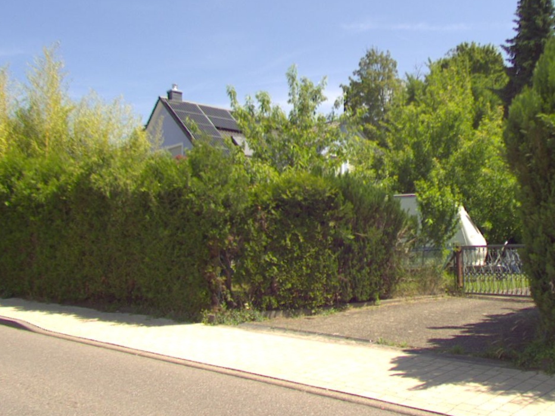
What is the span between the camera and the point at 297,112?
1257cm

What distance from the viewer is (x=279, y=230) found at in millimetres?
10349

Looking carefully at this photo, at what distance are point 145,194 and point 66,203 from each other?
9.76 feet

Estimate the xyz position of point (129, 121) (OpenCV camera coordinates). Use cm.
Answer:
(-469, -266, 1961)

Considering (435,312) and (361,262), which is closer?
(435,312)

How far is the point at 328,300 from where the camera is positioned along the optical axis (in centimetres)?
1077

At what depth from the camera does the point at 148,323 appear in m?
10.5

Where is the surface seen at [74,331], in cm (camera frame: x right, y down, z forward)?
(-339, 203, 1025)

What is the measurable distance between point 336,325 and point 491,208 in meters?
13.1

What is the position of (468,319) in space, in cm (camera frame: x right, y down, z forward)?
(300, 170, 902)

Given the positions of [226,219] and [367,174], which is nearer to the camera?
[226,219]

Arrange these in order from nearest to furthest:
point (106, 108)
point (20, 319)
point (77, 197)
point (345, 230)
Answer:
point (345, 230) < point (20, 319) < point (77, 197) < point (106, 108)

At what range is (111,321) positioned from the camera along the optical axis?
11.1 m

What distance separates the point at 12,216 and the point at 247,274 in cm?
826

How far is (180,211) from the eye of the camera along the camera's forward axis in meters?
10.7

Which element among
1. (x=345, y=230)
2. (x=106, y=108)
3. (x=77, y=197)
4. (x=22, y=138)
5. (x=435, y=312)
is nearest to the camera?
(x=435, y=312)

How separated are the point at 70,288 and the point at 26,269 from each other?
237 cm

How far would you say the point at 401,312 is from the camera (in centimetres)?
1048

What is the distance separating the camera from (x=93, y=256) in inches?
509

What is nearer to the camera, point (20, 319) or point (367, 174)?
point (20, 319)

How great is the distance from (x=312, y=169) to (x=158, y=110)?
60.4 ft

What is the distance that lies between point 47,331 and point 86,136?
31.0 feet

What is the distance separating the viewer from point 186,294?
10387 millimetres
